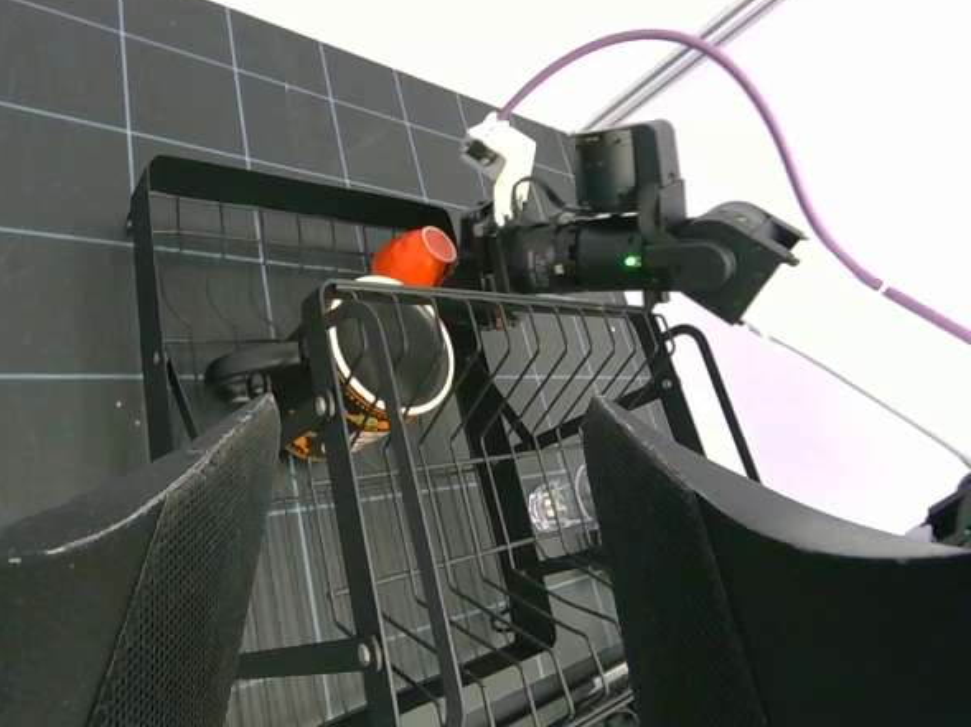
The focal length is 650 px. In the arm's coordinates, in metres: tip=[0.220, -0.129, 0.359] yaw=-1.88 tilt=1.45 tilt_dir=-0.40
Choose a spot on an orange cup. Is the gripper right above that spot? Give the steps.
Orange cup: pixel (414, 257)
Where the gripper would land: (87, 606)
Offset right in the image ~ 0.162 m
Offset up in the image ~ 0.274 m
Image right, in the arm's axes = (cos(yaw), sin(yaw)) = (cos(-1.88), sin(-1.88)) = (-0.304, -0.953)
Image up, in the arm's axes = (-sin(yaw), cos(yaw)) = (0.953, -0.304)
Move = offset right * image right + offset up * image up = 0.162 * (-0.304, -0.953) + 0.274 * (0.953, -0.304) = (0.212, -0.238) m
Goal = tip + move = (0.220, -0.129) + (0.212, -0.238) = (0.432, -0.367) m
Length of the move = sqrt(0.212**2 + (-0.238)**2) = 0.319 m
Lined up (within 0.02 m)? 0.319 >= 0.02, so no
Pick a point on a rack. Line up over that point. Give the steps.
Rack: pixel (149, 315)
Where the gripper would land: (87, 606)
Offset right in the image ~ -0.016 m, ignoring height (the point only appears right of the landing spot because of the viewpoint)
Offset up in the image ~ 0.176 m
Image right, in the arm's axes = (cos(yaw), sin(yaw)) = (cos(-1.88), sin(-1.88)) = (-0.304, -0.953)
Image up, in the arm's axes = (-sin(yaw), cos(yaw)) = (0.953, -0.304)
Move = offset right * image right + offset up * image up = -0.016 * (-0.304, -0.953) + 0.176 * (0.953, -0.304) = (0.173, -0.038) m
Goal = tip + move = (0.220, -0.129) + (0.173, -0.038) = (0.393, -0.167) m
Length of the move = sqrt(0.173**2 + (-0.038)**2) = 0.177 m
Lined up already (within 0.02 m)? 0.177 >= 0.02, so no
